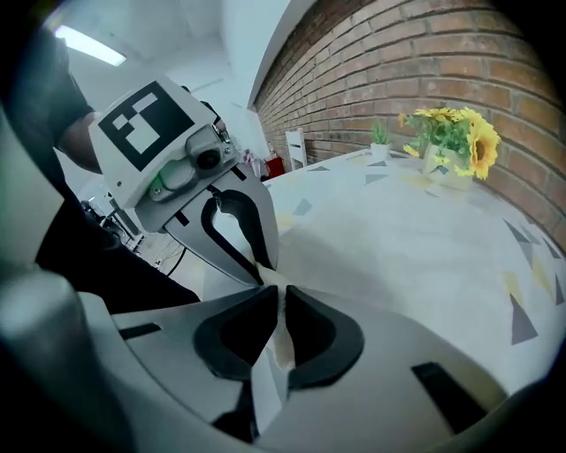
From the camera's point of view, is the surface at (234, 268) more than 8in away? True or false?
False

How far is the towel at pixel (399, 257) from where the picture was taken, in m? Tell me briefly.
Looking through the camera, the towel at pixel (399, 257) is about 0.12m away.

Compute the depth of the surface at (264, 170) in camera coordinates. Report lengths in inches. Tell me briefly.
Measured from the camera, the surface at (264, 170) is 81in away.

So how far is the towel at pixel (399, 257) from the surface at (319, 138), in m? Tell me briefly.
Straight-line distance, the towel at pixel (399, 257) to the surface at (319, 138): 0.86m.

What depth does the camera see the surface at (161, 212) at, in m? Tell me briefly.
Relative to the camera, the surface at (161, 212) sits at a depth of 0.08m.

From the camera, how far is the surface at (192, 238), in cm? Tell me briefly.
Measured from the camera, the surface at (192, 238) is 10cm away.

